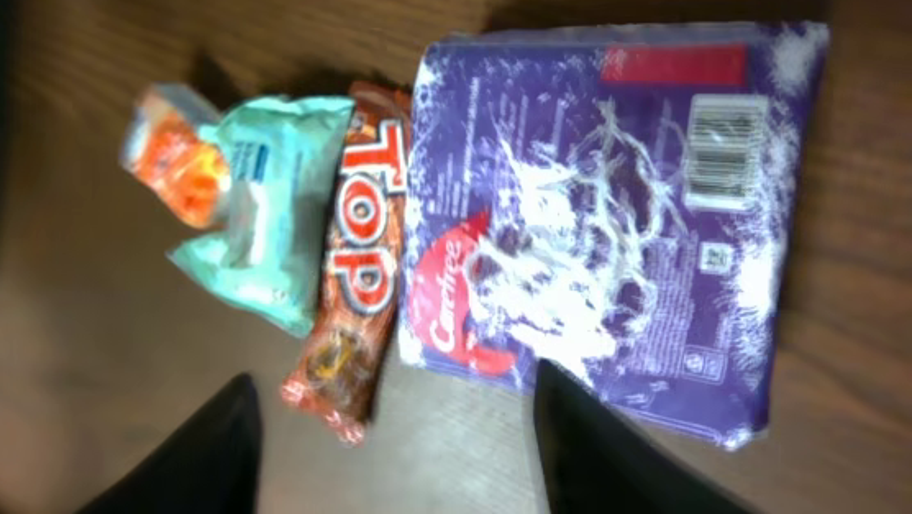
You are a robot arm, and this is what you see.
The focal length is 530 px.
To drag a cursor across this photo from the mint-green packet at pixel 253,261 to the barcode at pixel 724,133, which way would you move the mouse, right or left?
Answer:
Right.
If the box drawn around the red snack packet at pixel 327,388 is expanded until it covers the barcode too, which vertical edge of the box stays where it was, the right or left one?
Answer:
Left.
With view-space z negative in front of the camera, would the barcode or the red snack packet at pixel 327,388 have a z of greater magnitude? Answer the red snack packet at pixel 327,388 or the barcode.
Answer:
The red snack packet.
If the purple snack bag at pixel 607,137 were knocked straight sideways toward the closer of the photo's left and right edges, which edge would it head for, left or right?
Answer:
Right.
